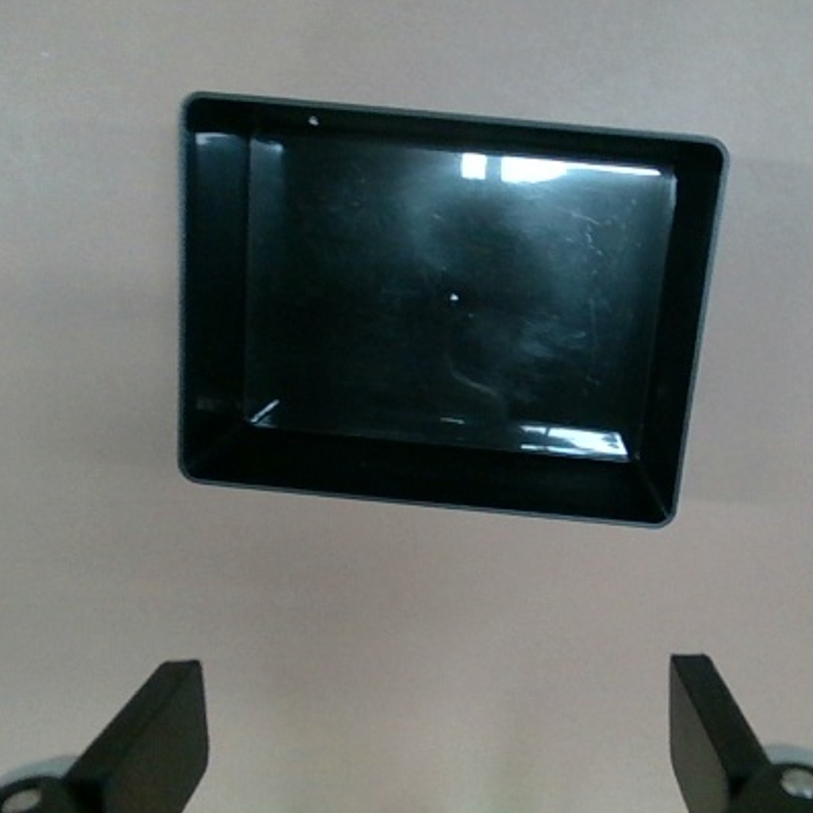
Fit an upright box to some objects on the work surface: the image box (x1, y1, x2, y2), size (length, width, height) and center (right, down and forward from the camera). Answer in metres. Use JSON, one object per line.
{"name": "black plastic tray", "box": [179, 94, 725, 524], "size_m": [0.331, 0.249, 0.079], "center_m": [0.027, -0.066, 0.539]}

